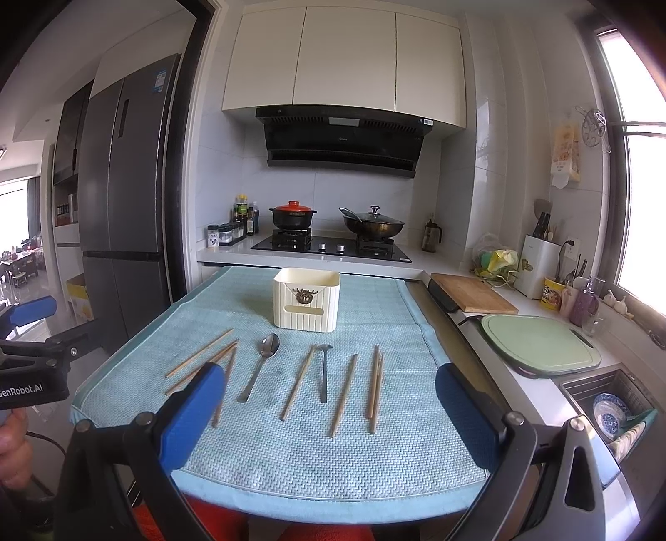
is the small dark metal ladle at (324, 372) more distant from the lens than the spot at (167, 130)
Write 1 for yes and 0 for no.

0

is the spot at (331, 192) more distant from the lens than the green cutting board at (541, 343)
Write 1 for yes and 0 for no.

1

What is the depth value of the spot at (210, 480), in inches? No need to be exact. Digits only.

10

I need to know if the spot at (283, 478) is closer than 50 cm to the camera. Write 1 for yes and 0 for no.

1

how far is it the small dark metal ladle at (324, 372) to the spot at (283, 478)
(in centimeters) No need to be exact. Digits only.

24

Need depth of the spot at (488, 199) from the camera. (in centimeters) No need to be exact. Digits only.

100

